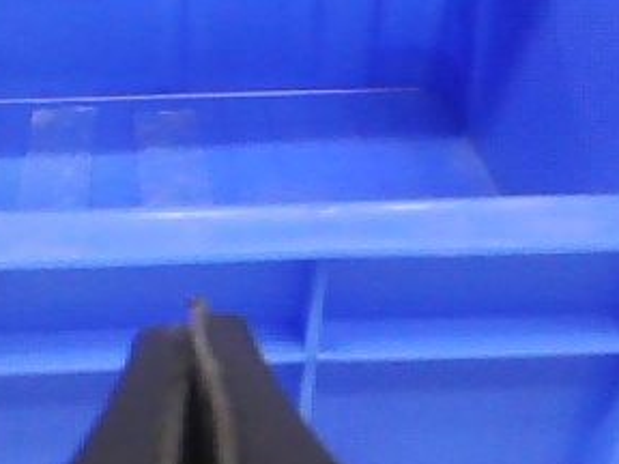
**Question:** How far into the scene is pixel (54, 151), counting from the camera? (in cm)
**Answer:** It's 44.0cm away.

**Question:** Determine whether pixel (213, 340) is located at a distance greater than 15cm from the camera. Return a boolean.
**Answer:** false

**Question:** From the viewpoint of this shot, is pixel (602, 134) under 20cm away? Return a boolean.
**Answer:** false

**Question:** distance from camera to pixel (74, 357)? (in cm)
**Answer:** I'd say 18.7cm.

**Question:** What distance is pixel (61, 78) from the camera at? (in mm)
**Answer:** Somewhere near 461mm.

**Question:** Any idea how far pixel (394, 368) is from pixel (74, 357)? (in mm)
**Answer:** Estimated: 59mm.

